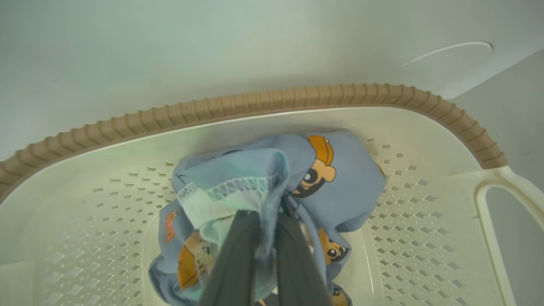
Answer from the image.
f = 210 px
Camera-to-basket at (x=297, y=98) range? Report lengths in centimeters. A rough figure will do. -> 11 cm
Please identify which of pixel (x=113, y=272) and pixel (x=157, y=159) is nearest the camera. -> pixel (x=157, y=159)
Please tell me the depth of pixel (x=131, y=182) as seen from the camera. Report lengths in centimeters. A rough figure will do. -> 15 cm
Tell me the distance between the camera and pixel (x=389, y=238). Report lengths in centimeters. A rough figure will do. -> 20 cm
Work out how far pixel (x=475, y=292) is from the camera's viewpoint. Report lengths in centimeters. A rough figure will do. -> 13 cm
